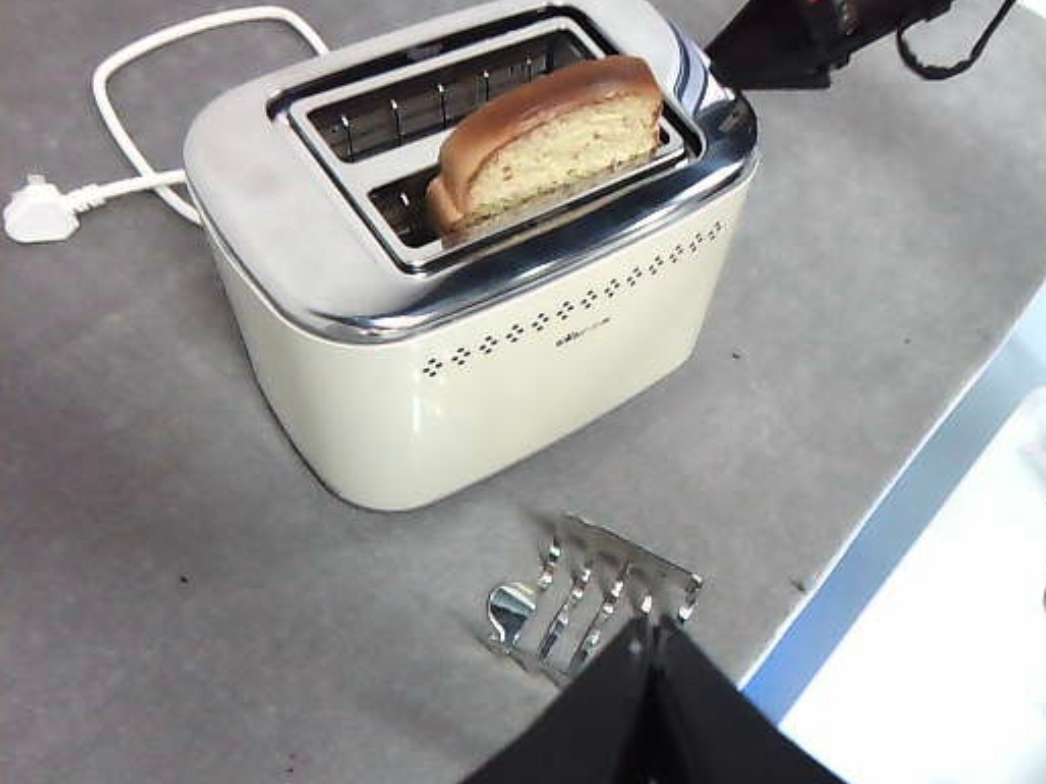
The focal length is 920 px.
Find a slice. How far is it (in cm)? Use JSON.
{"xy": [578, 123], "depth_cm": 37.7}
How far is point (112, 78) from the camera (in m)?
0.643
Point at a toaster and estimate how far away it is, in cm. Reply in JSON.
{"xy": [420, 361], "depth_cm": 37.7}
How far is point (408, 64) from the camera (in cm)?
43.1
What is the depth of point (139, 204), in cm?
59.2
